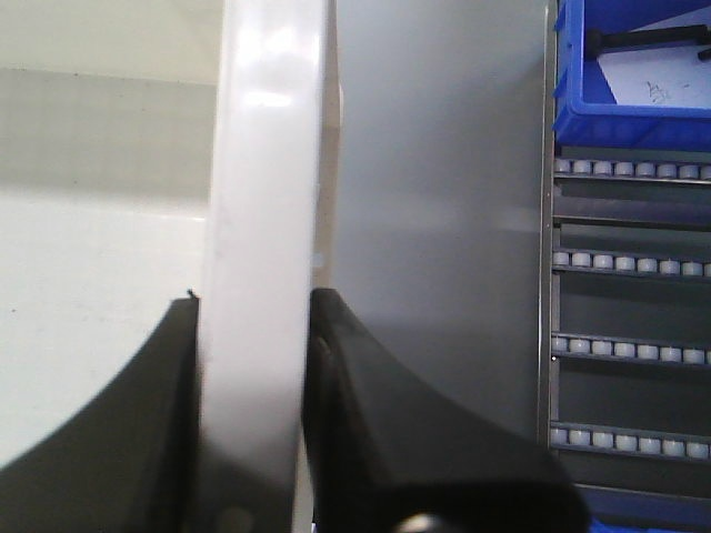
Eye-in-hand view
Estimate depth: the spot at pixel column 246, row 204. Tell me briefly.
The depth is 8.9 cm.

What is the depth value of the spot at pixel column 158, row 83? Tell me briefly.
That's 31.7 cm.

Could you tell me how far apart the spot at pixel column 64, row 435 and the spot at pixel column 238, row 292 really are? Tell me briefly.
They're about 3.1 cm apart.

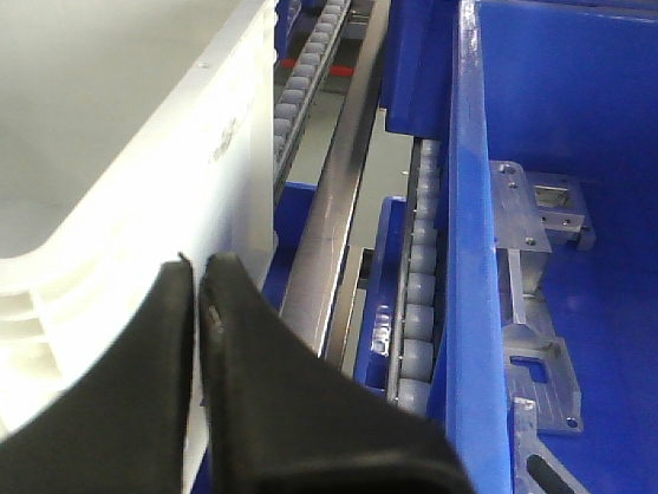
Estimate depth: the spot at pixel column 163, row 379. Tell me briefly.
The depth is 7.6 cm.

What is the depth value of the spot at pixel column 223, row 277? Tell me briefly.
That's 10.5 cm.

Could you tell me how far apart the spot at pixel column 104, row 448 and the spot at pixel column 223, row 277 really are? Tell me briefly.
They're about 4.7 cm apart.

